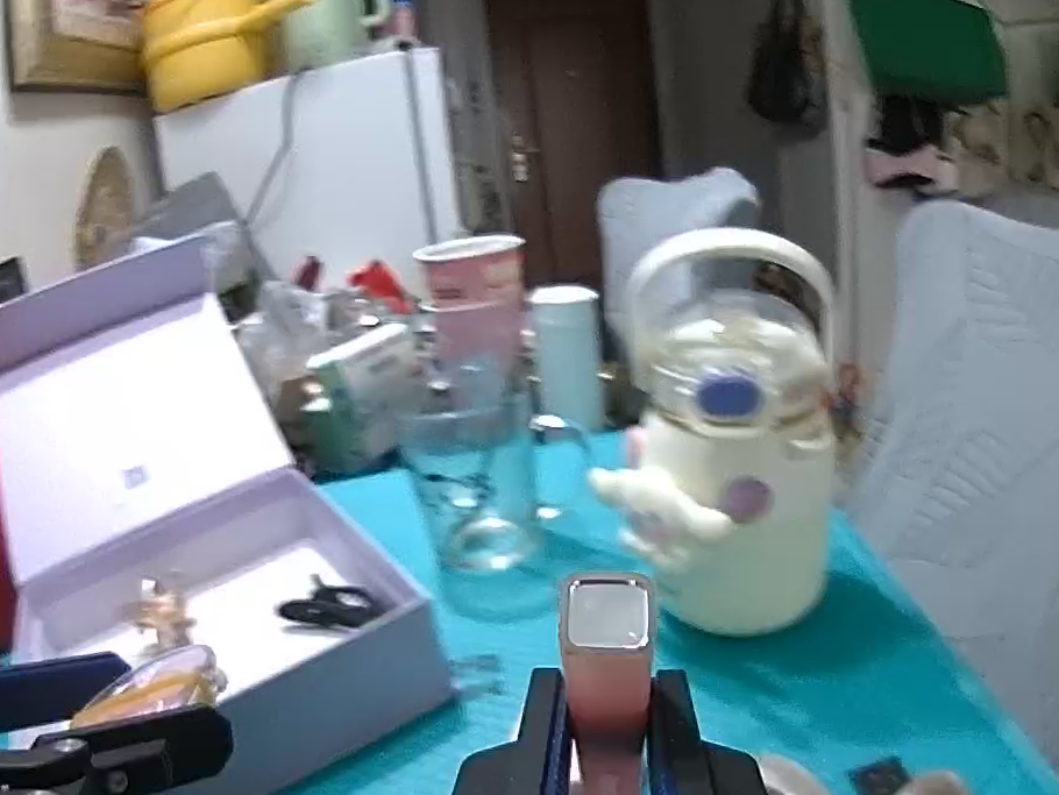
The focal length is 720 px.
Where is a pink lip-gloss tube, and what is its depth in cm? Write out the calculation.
Location: (606, 611)
Edge pixels: (568, 715), (647, 715)
Span in the image = 647 − 568 = 79 px
Physical span ≈ 1.3 cm
Distance = focal length × physical span ÷ span in the image = 720 × 1.3 ÷ 79 = 11.8 cm
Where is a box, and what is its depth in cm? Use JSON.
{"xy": [141, 454], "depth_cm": 43.9}
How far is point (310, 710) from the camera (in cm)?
29.2
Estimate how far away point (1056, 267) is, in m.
0.43
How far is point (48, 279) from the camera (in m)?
0.75
